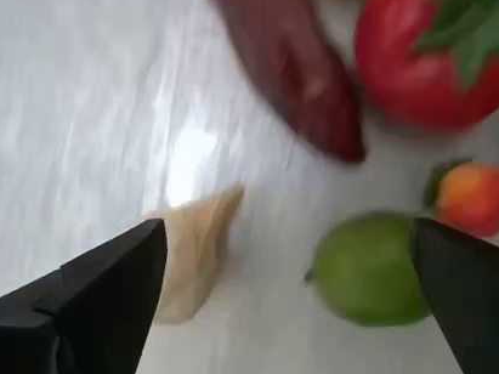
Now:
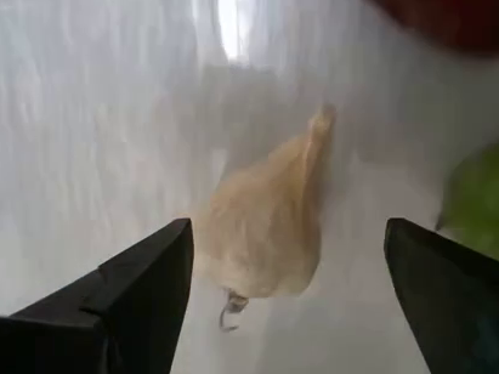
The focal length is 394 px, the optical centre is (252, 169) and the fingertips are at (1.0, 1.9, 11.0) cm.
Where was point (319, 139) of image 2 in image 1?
[227, 200]
